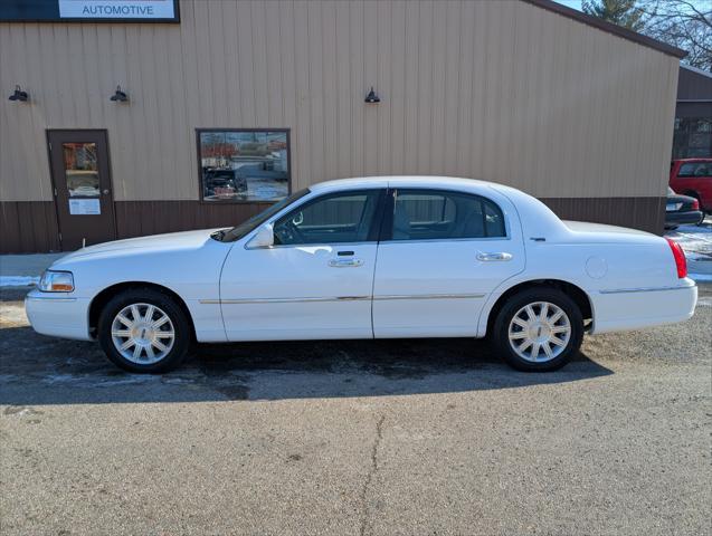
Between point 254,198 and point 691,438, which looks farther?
point 254,198

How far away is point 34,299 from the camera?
4.48 m

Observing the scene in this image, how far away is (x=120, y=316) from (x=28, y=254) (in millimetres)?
7014

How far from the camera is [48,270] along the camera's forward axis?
14.9 ft

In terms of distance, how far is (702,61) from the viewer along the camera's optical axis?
1199 inches

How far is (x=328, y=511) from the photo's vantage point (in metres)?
2.74

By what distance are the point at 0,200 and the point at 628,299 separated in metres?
10.1

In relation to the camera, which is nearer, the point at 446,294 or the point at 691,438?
the point at 691,438

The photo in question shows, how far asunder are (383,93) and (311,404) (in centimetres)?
724

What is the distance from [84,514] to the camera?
2721mm

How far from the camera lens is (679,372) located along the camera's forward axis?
4590 millimetres

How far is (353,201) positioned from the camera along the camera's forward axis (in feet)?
14.9

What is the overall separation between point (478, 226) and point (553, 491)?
2.20 m

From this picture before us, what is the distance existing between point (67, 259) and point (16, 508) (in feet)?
7.58

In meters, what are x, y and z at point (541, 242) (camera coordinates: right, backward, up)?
(1.46, -4.46, 0.20)

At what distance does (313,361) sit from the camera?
483 cm

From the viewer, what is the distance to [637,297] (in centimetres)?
448

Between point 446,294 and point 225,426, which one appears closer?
point 225,426

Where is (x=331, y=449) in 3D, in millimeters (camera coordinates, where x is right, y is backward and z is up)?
(-144, -3332, -1065)

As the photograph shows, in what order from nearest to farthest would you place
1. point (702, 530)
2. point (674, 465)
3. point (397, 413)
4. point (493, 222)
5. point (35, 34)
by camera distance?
1. point (702, 530)
2. point (674, 465)
3. point (397, 413)
4. point (493, 222)
5. point (35, 34)

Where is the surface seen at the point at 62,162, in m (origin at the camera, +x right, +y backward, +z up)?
(-5.12, -9.89, 1.84)

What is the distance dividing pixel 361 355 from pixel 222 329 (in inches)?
48.7

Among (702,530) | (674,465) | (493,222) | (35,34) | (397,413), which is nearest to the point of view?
(702,530)
